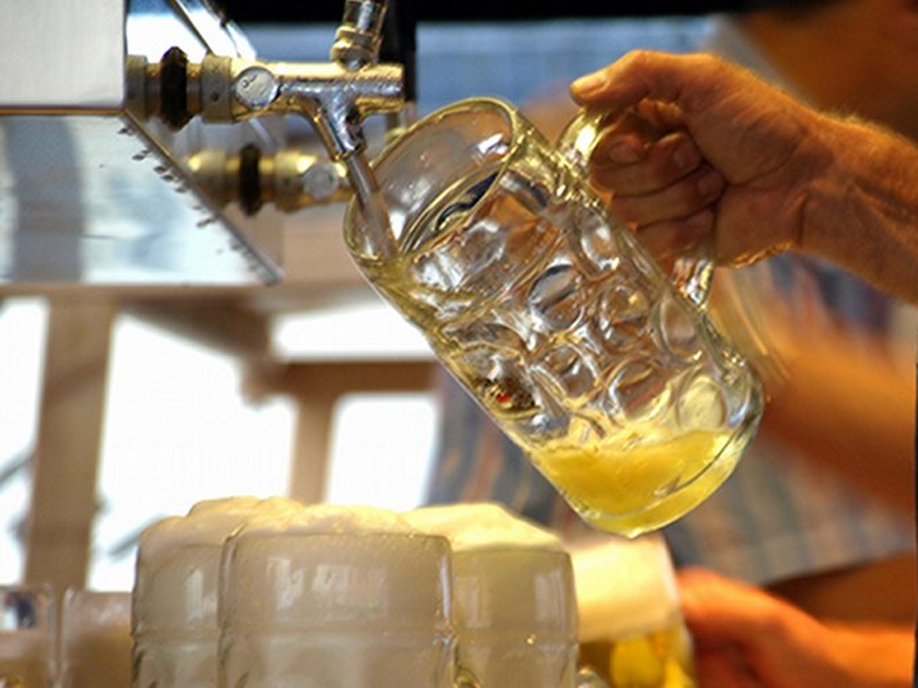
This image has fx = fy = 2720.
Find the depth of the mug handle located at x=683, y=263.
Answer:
1212 millimetres.
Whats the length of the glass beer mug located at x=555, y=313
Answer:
187 millimetres.
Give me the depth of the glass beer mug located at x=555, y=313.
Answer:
1081 millimetres.
